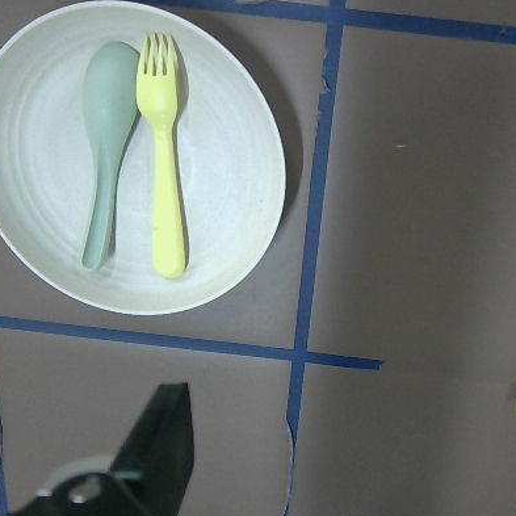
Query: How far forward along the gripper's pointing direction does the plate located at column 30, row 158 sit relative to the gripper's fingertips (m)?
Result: 0.251 m.
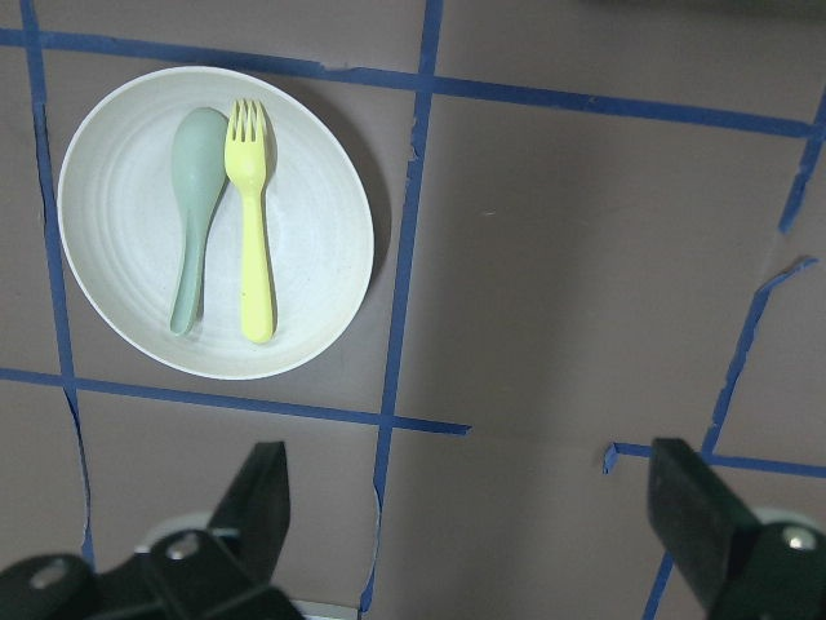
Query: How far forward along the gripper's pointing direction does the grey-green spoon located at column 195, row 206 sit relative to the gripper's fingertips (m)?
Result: 0.234 m.
